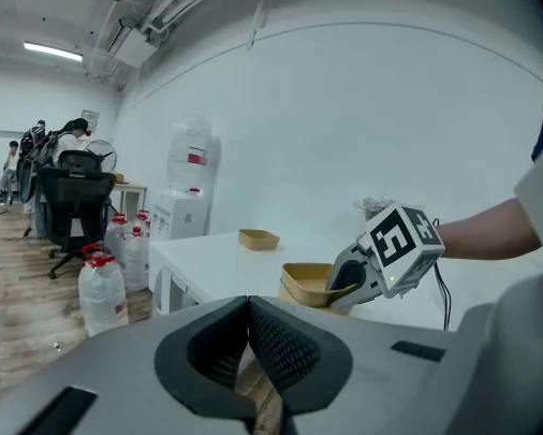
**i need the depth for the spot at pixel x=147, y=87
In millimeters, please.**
1903 millimeters

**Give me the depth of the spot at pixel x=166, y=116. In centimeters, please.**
147.7 centimeters

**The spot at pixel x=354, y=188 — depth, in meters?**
0.724 meters

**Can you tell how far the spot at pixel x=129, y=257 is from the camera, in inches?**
37.3 inches

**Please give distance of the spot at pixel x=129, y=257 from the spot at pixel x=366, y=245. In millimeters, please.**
1451 millimeters

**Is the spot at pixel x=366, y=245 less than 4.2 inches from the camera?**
Nope

